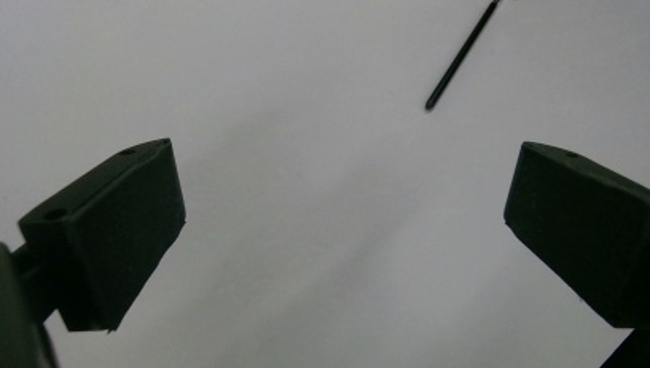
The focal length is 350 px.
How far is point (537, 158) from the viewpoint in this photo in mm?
82

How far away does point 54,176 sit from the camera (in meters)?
0.207

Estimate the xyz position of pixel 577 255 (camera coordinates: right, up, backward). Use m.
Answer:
(0.054, -0.015, -0.073)

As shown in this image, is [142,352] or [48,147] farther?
[48,147]

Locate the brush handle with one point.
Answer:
(461, 54)

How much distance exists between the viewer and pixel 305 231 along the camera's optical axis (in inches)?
7.64

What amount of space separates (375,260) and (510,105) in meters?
0.143

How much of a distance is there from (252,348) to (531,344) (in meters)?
0.139

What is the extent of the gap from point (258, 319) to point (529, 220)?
13.6 centimetres

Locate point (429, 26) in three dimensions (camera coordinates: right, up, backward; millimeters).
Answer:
(79, 119, -261)

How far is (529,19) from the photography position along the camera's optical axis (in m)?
0.265

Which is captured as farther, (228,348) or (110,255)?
(228,348)

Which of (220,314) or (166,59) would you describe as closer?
(220,314)

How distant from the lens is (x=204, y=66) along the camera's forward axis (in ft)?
0.800

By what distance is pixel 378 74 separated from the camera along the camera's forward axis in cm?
24.2

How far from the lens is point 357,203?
20.2 cm

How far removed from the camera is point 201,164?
0.693ft

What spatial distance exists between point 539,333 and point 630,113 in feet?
0.546
